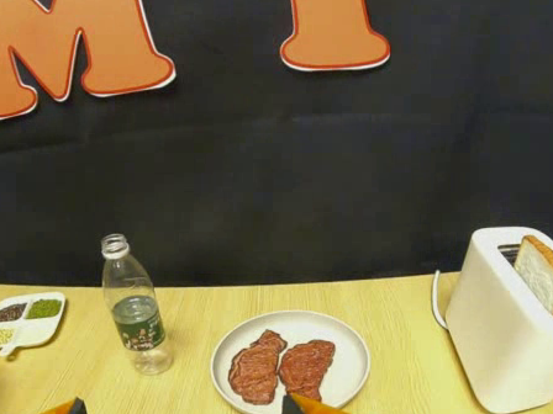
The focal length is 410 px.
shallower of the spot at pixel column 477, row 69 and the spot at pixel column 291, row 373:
spot at pixel column 291, row 373
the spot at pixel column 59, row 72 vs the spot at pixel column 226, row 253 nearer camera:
spot at pixel column 59, row 72
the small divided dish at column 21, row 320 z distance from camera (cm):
56
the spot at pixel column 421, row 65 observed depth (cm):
54
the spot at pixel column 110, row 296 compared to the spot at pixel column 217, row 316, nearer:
spot at pixel column 110, row 296
